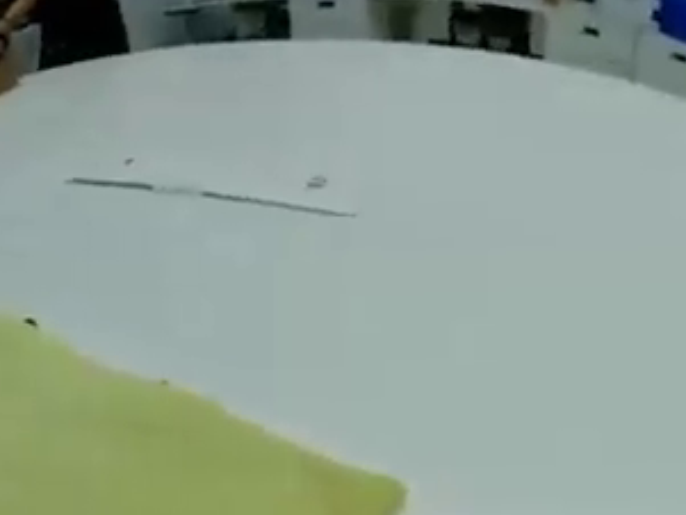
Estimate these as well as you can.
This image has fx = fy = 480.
Point (x=247, y=215) is at a depth of thirty-four centimetres.
The depth of point (x=584, y=35) is one hundred seventy-one centimetres.
From the viewpoint of this photo, the garment at (x=51, y=470) is seventeen centimetres away.
Point (x=333, y=256) lies at roughly twenty-nine centimetres from the camera.
